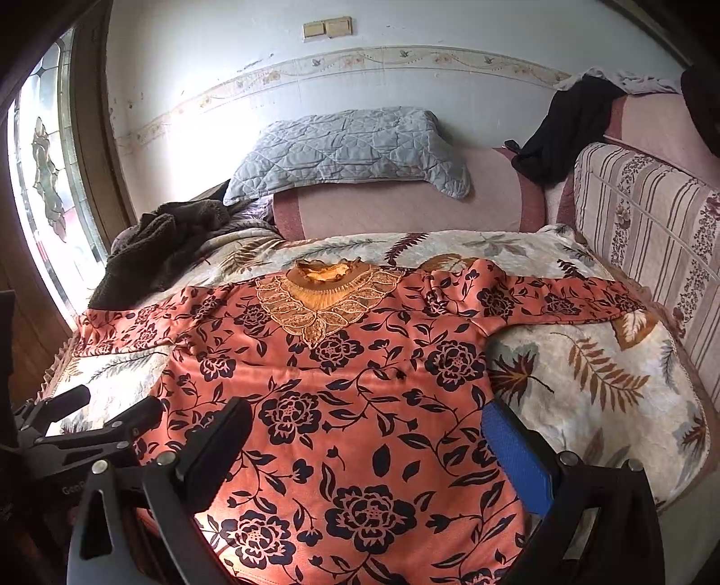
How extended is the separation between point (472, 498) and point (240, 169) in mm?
825

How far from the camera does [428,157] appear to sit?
1.874ft

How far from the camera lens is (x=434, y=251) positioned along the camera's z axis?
585 millimetres

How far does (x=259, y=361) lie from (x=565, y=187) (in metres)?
0.885

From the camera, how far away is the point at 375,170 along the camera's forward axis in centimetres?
59.5

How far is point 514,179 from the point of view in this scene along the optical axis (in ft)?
2.074

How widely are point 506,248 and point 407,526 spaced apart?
59.5cm

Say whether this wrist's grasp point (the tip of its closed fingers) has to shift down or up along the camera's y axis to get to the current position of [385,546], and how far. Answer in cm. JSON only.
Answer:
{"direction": "down", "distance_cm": 16.4}

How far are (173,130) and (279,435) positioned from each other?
4.185 feet

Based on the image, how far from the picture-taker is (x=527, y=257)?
21.18 inches

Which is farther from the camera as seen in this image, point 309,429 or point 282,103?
point 282,103

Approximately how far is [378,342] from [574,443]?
0.289 meters

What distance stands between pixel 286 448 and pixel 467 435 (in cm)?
19.0

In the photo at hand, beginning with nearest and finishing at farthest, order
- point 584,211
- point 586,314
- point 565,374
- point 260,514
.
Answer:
point 260,514 < point 565,374 < point 586,314 < point 584,211

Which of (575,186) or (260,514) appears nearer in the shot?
(260,514)

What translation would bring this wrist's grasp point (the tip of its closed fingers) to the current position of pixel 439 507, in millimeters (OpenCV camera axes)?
(67, 136, 72)

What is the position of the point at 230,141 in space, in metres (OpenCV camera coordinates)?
(-0.525, -0.685, 0.824)

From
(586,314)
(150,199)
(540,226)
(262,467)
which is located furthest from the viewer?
(150,199)

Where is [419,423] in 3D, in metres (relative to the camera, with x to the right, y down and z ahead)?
(0.057, 0.111, 0.270)

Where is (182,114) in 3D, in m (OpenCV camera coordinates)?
(-0.756, -0.843, 0.719)

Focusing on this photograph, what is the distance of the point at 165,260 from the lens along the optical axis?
59.2cm

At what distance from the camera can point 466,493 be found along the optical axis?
20.5 cm

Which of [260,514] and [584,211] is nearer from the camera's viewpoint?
[260,514]

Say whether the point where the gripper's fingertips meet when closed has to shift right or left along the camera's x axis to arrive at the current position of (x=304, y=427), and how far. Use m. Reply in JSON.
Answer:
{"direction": "left", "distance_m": 0.066}

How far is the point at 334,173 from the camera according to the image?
60.2 centimetres

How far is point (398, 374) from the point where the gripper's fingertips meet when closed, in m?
0.196

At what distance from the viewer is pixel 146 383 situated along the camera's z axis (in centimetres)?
33.5
